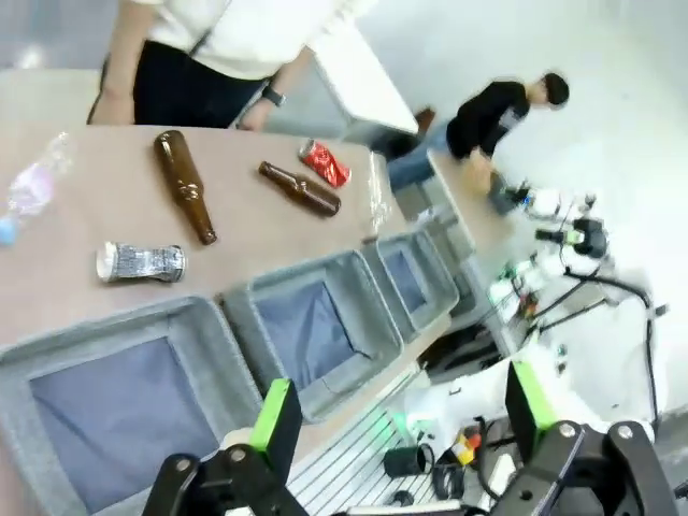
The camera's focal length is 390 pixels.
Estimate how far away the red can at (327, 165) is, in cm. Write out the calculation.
Real size ≈ 13.1 cm
Opposite edges: (303, 145), (346, 181)
Size in pixels = sqrt((346 - 303)^2 + (181 - 145)^2) = 56 px
Distance from the camera = focal length * real size / size in pixels = 390 * 13.1 / 56 = 91.2 cm
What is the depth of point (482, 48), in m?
3.003
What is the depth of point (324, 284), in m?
0.733
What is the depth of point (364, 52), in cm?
163.6
